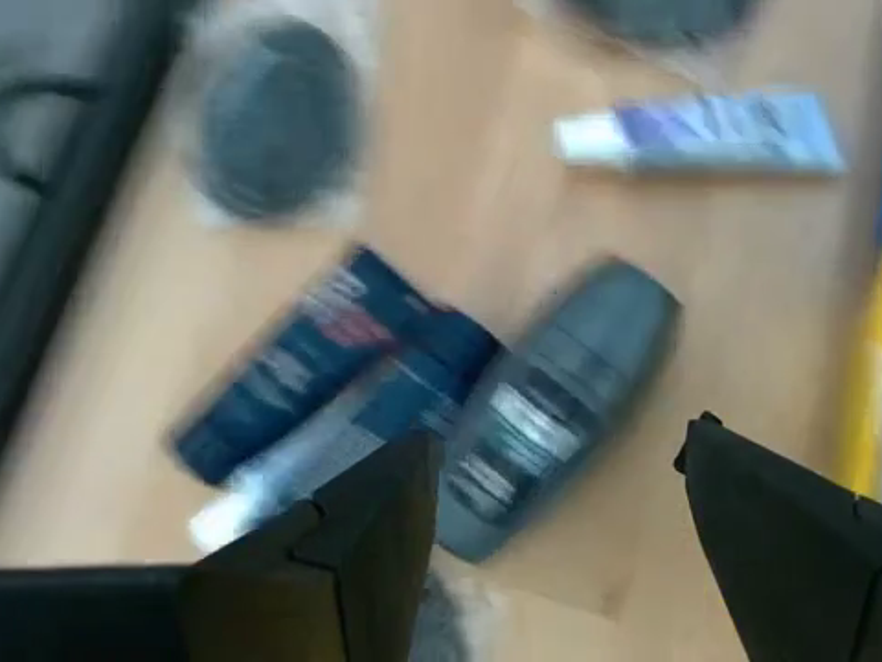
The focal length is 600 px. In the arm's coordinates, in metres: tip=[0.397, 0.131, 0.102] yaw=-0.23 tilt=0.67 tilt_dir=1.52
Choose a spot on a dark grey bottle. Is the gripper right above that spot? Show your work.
Dark grey bottle: pixel (563, 394)
Spot straight below the gripper: (574, 475)
Gap right in the image ≈ -0.002 m
Gap up in the image ≈ 0.022 m
Image right, in the arm's axes = (cos(yaw), sin(yaw)) = (cos(-0.23), sin(-0.23)) = (0.974, -0.228)
Image up, in the arm's axes = (-sin(yaw), cos(yaw)) = (0.228, 0.974)
Move = gap right × image right + gap up × image up = -0.002 × (0.974, -0.228) + 0.022 × (0.228, 0.974) = (0.003, 0.022) m
Target = tip + move = (0.397, 0.131) + (0.003, 0.022) = (0.400, 0.153) m
Distance to move = √(0.003² + 0.022²) = 0.022 m
Lined up (within 0.02 m)? 0.022 ≥ 0.02, so no
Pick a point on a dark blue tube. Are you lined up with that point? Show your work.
Dark blue tube: pixel (324, 376)
Spot straight below the gripper: (574, 475)
Gap right in the image ≈ -0.090 m
Gap up in the image ≈ 0.037 m
Image right, in the arm's axes = (cos(yaw), sin(yaw)) = (cos(-0.23), sin(-0.23)) = (0.974, -0.228)
Image up, in the arm's axes = (-sin(yaw), cos(yaw)) = (0.228, 0.974)
Move = gap right × image right + gap up × image up = -0.090 × (0.974, -0.228) + 0.037 × (0.228, 0.974) = (-0.079, 0.057) m
Target = tip + move = (0.397, 0.131) + (-0.079, 0.057) = (0.318, 0.188) m
Distance to move = √((-0.079)² + 0.057²) = 0.097 m
Lined up (within 0.02 m)? 0.097 ≥ 0.02, so no
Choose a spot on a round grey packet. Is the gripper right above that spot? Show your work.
Round grey packet: pixel (280, 114)
Spot straight below the gripper: (574, 475)
Gap right in the image ≈ -0.120 m
Gap up in the image ≈ 0.154 m
Image right, in the arm's axes = (cos(yaw), sin(yaw)) = (cos(-0.23), sin(-0.23)) = (0.974, -0.228)
Image up, in the arm's axes = (-sin(yaw), cos(yaw)) = (0.228, 0.974)
Move = gap right × image right + gap up × image up = -0.120 × (0.974, -0.228) + 0.154 × (0.228, 0.974) = (-0.082, 0.177) m
Target = tip + move = (0.397, 0.131) + (-0.082, 0.177) = (0.315, 0.308) m
Distance to move = √((-0.082)² + 0.177²) = 0.195 m
Lined up (within 0.02 m)? 0.195 ≥ 0.02, so no
